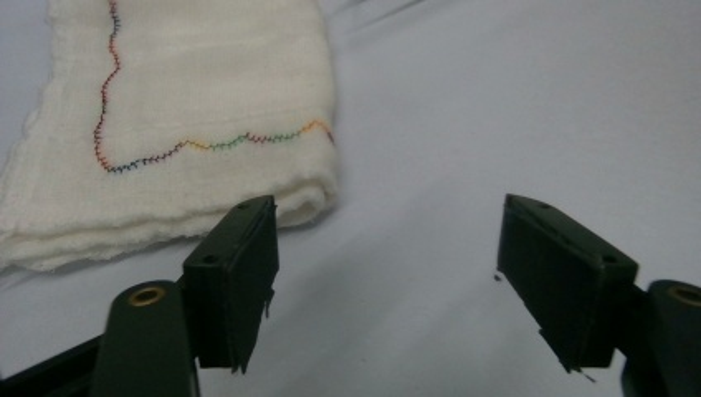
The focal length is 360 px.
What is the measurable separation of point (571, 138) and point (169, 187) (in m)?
0.18

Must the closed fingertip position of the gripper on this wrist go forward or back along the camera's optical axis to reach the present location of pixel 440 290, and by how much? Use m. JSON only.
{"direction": "forward", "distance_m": 0.022}

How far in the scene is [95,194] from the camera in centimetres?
14.8

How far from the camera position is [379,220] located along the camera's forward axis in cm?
14.9

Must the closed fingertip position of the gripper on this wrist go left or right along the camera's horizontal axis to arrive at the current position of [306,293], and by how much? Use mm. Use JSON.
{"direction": "left", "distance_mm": 26}

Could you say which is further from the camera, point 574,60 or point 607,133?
point 574,60

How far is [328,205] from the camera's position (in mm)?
149

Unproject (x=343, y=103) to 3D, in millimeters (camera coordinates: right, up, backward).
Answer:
(-4, 48, -182)

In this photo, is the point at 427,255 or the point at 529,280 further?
the point at 427,255

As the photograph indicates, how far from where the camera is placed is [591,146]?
169mm

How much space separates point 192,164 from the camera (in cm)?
15.2

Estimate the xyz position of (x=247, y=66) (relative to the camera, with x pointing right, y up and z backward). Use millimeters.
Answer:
(-54, 68, -185)

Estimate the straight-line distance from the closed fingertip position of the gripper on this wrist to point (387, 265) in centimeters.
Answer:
3.3

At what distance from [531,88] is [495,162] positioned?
5.6cm

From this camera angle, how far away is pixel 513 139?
0.17 m

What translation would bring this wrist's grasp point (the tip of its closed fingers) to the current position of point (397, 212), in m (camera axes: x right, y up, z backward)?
(0.010, 0.002, -0.038)

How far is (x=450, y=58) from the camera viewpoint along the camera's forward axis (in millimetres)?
199

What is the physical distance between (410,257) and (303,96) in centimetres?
8.9

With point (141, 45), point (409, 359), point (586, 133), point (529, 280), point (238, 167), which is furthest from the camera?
point (141, 45)

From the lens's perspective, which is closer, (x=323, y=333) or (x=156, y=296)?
(x=156, y=296)

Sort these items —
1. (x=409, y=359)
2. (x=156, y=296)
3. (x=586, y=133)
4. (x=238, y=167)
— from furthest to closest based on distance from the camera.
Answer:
(x=586, y=133)
(x=238, y=167)
(x=409, y=359)
(x=156, y=296)

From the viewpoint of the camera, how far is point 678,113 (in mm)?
180

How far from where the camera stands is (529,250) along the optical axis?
0.09 meters

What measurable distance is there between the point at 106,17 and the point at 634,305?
0.888 ft

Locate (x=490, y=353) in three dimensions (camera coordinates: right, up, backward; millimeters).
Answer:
(48, -54, -124)

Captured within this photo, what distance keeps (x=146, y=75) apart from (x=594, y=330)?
213 mm

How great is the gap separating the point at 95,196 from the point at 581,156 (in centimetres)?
21.5
